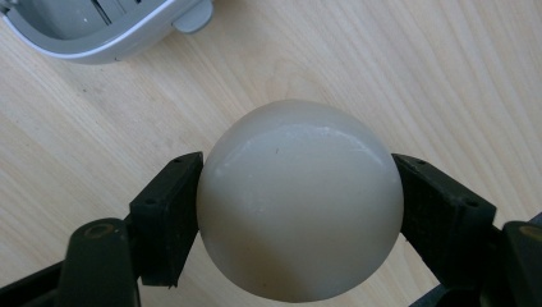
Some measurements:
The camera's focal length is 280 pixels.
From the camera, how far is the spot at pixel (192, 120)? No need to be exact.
Approx. 18 cm

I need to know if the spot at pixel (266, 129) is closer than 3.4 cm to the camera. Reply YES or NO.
NO

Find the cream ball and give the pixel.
(301, 197)

